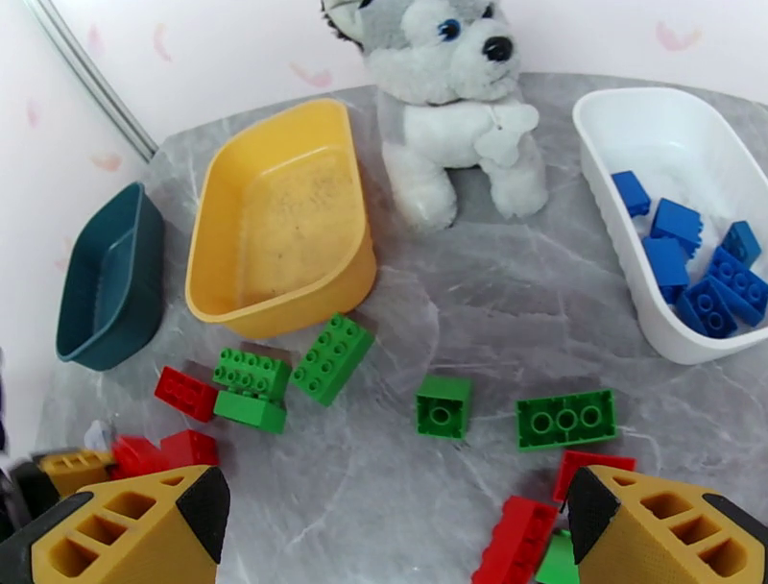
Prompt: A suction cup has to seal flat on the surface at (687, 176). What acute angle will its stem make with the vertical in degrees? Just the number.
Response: 2

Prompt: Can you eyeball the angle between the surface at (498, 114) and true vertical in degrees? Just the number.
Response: 26

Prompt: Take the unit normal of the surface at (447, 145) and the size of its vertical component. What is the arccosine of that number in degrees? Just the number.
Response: 85

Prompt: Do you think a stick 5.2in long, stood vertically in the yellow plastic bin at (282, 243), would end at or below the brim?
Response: no

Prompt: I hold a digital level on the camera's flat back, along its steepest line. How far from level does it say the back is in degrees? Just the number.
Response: 34

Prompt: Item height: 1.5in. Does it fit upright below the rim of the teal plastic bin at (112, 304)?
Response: yes

